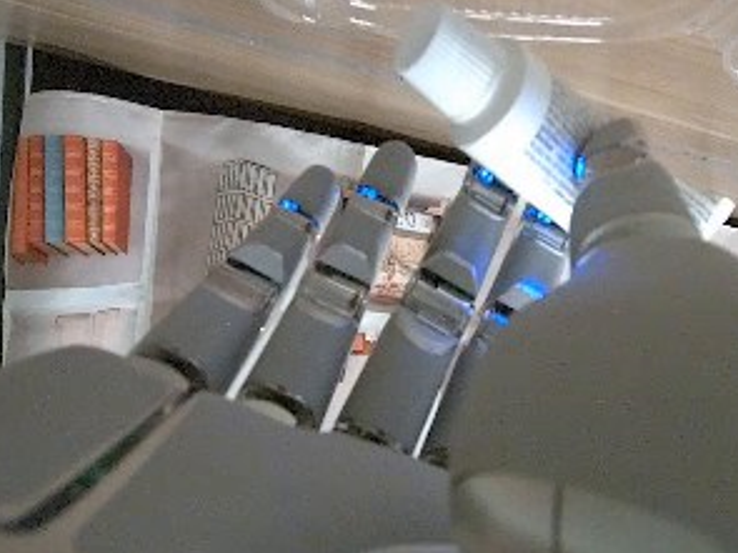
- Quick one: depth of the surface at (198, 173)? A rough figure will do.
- 65 centimeters
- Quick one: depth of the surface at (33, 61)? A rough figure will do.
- 66 centimeters
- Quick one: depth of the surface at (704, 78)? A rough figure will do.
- 30 centimeters
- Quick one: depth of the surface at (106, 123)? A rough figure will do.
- 61 centimeters
